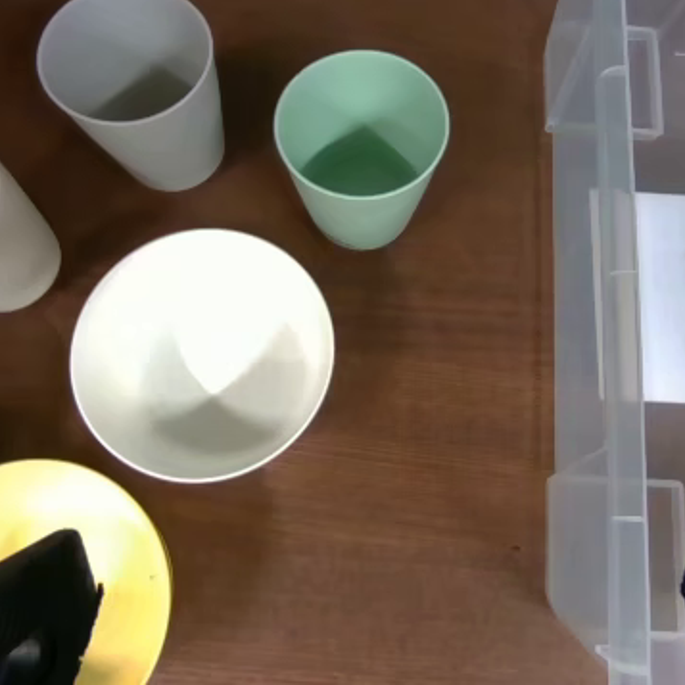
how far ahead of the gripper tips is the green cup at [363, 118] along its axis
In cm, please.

27.6 centimetres.

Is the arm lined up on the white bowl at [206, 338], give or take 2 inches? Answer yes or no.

No.

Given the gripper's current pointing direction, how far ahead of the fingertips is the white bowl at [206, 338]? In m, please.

0.227 metres.

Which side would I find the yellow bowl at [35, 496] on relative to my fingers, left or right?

Left.

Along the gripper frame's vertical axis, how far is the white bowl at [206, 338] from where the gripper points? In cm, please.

Down: 7.2 centimetres.

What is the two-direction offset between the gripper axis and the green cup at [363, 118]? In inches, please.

Left: 0.7 inches / up: 1.3 inches.

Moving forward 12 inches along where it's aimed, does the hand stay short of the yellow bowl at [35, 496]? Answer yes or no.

No.

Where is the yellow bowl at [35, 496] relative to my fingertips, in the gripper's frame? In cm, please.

Left: 16.6 centimetres / down: 11.7 centimetres / forward: 15.4 centimetres.

